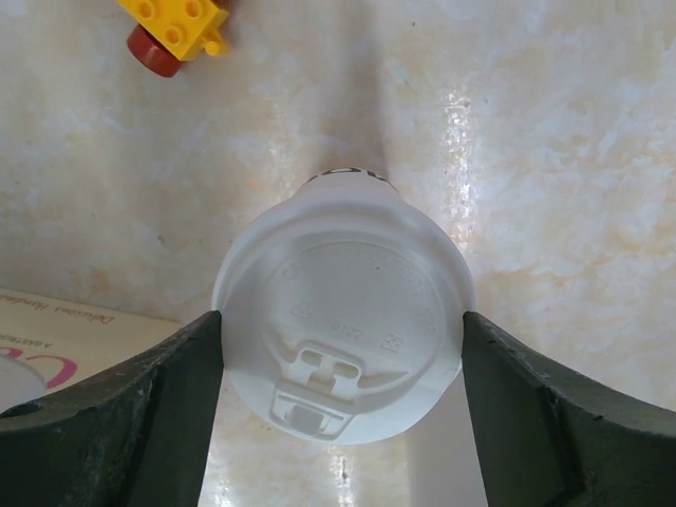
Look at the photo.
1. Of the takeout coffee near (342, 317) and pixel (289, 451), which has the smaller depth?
The takeout coffee near (342, 317)
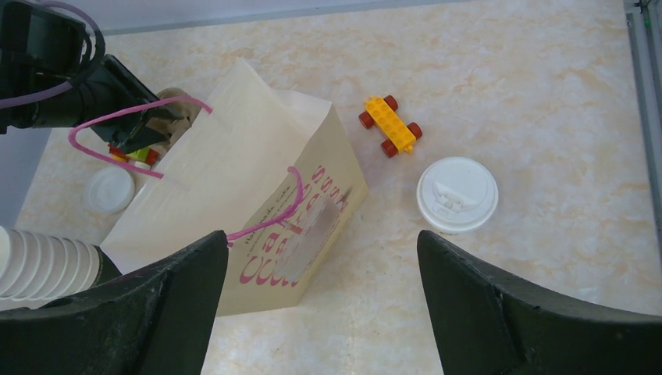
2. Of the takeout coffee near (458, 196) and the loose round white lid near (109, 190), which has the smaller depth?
The takeout coffee
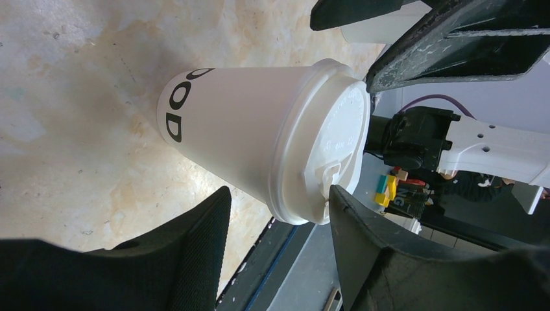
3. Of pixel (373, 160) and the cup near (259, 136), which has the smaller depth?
The cup near (259, 136)
